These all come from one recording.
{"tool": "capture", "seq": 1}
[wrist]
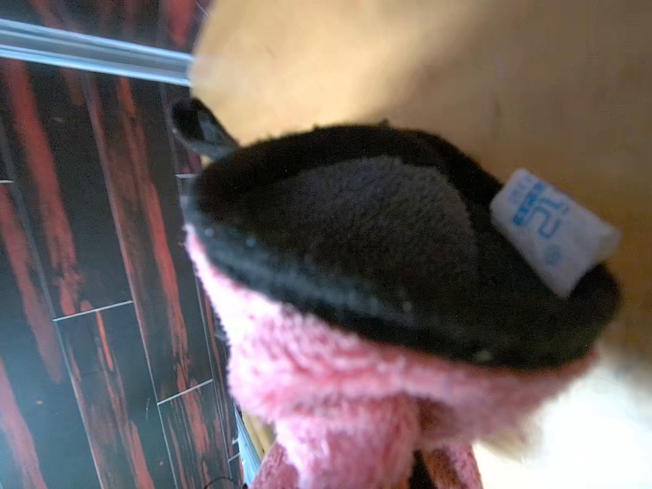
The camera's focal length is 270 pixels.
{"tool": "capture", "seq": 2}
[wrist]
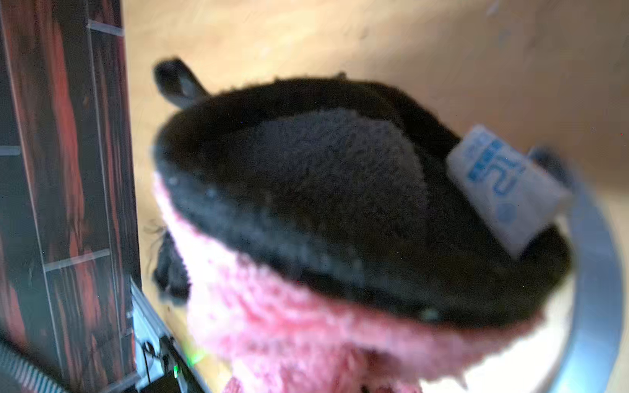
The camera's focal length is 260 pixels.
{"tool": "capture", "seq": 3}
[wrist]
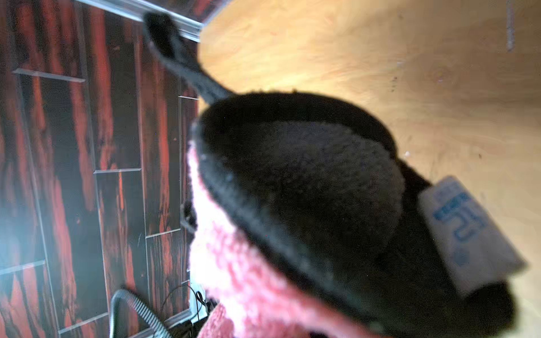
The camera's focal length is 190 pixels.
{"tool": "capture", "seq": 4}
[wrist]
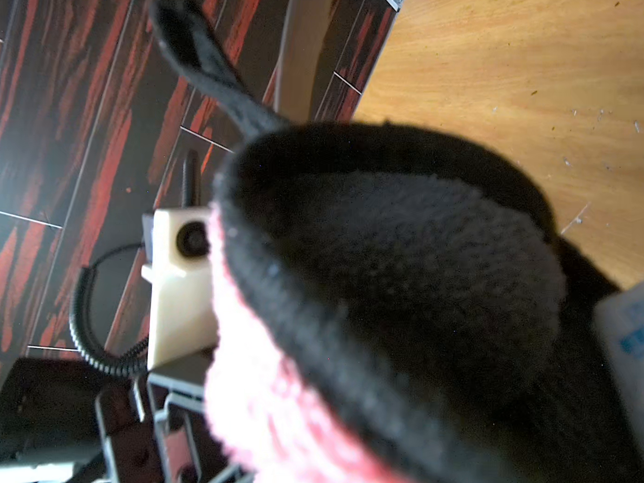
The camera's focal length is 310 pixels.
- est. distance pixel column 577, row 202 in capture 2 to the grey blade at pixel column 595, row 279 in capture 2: 33 mm
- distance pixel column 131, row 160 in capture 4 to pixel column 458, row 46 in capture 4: 557 mm
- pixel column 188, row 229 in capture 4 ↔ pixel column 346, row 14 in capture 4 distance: 639 mm
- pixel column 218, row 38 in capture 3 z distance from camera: 463 mm
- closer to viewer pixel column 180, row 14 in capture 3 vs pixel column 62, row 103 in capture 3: pixel column 62, row 103 in capture 3
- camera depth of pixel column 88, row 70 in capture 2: 499 mm
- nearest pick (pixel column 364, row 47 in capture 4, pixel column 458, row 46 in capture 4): pixel column 458, row 46 in capture 4
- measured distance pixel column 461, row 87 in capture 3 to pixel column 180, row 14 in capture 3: 696 mm
